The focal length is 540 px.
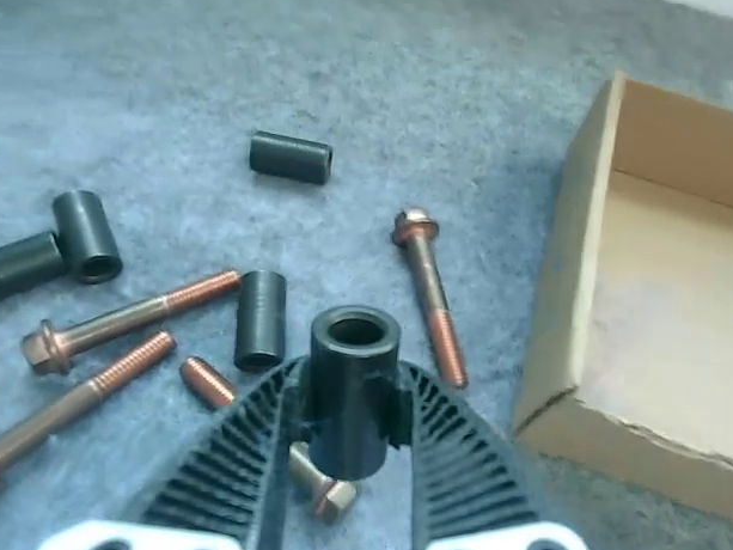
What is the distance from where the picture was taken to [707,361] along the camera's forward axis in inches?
8.37

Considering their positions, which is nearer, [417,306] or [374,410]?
[374,410]

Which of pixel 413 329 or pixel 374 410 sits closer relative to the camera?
pixel 374 410

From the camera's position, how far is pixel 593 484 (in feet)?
0.61

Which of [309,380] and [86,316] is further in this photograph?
[86,316]

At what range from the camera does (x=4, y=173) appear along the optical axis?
23.5 centimetres

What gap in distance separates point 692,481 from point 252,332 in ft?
0.48

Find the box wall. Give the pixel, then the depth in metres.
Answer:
(569,295), 0.170 metres

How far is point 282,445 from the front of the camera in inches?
3.92

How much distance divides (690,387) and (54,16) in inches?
14.10

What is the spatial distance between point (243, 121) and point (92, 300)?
112 millimetres

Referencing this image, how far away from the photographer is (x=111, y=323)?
19.3 cm

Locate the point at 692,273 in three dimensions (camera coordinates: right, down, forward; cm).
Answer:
(14.4, -0.1, 23.6)

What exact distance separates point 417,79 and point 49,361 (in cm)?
22.1

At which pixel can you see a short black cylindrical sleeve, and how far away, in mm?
(352,403), 108 mm

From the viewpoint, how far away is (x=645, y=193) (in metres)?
0.26

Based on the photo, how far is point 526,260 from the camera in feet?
0.77

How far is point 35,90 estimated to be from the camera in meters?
0.26

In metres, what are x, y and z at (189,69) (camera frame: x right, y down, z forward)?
(-0.091, -0.106, 0.281)
